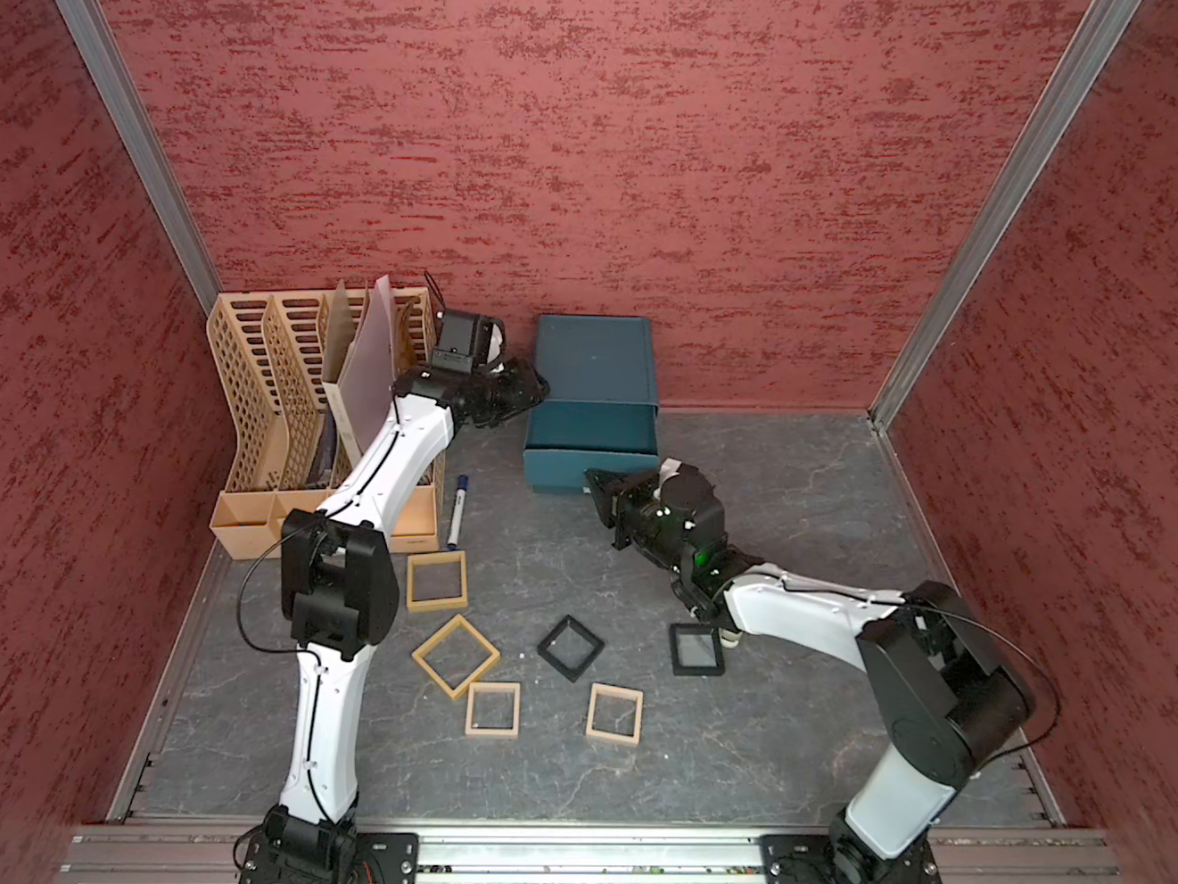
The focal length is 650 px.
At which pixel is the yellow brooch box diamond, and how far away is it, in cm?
(455, 654), 92.9 cm
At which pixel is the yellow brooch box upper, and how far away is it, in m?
(433, 582), 1.005 m
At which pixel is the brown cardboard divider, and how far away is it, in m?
(339, 326), 0.969 m
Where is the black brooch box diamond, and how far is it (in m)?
(572, 674), 0.913 m
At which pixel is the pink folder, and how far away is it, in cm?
(371, 361), 94.0 cm
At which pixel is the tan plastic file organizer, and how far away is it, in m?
(292, 449), 1.066 m
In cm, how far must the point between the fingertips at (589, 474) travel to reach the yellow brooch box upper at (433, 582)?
31.2
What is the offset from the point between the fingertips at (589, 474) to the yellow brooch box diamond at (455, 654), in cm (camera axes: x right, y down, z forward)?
-19.1, 26.0, 4.2
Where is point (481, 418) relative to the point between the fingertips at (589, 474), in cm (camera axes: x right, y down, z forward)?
-14.9, -7.7, 0.7
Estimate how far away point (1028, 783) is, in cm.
84.4
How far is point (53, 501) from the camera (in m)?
0.735
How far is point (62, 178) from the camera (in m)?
0.750
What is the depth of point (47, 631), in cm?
73.0
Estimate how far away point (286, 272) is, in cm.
104.0
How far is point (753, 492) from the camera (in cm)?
112.5
